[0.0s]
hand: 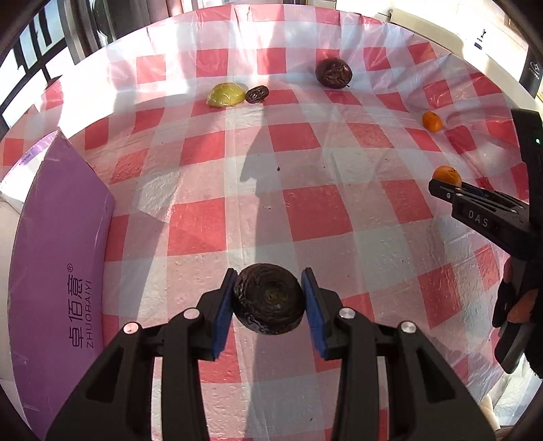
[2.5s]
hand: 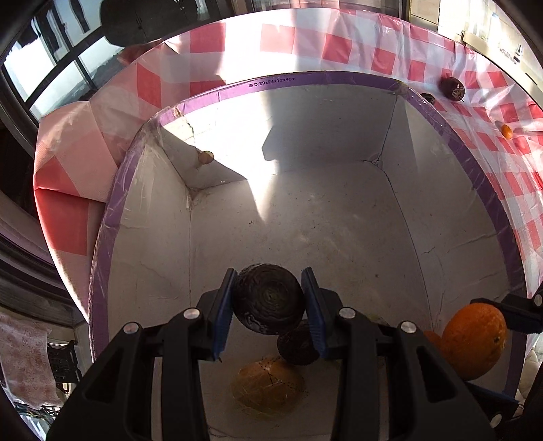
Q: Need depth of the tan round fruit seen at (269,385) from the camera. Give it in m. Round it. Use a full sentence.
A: The camera is separated from the tan round fruit seen at (269,385) by 0.12 metres.
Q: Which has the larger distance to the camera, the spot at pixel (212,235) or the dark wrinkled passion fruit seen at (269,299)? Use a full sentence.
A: Of the spot at pixel (212,235) and the dark wrinkled passion fruit seen at (269,299), the more remote from the camera is the spot at pixel (212,235).
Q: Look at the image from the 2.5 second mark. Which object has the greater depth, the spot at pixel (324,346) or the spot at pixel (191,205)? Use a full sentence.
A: Between the spot at pixel (324,346) and the spot at pixel (191,205), the object deeper in the scene is the spot at pixel (191,205).
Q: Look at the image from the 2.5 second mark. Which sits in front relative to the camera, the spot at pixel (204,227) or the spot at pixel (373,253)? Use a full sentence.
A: Of the spot at pixel (204,227) and the spot at pixel (373,253), the one in front from the camera's view is the spot at pixel (373,253).
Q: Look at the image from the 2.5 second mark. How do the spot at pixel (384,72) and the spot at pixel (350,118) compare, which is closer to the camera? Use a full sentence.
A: Of the spot at pixel (384,72) and the spot at pixel (350,118), nearest the camera position is the spot at pixel (350,118).
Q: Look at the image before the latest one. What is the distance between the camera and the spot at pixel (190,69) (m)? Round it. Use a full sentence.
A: Relative to the camera, the spot at pixel (190,69) sits at a depth of 0.27 metres.
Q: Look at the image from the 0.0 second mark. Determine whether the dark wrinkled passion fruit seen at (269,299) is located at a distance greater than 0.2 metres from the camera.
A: no
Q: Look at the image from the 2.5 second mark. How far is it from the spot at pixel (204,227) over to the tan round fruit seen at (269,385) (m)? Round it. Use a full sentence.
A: In the real scene, the spot at pixel (204,227) and the tan round fruit seen at (269,385) are separated by 0.17 metres, point to point.
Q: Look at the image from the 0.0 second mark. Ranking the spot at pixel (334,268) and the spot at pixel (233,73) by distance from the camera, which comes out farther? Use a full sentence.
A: Given the spot at pixel (334,268) and the spot at pixel (233,73), the farther one from the lens is the spot at pixel (233,73).
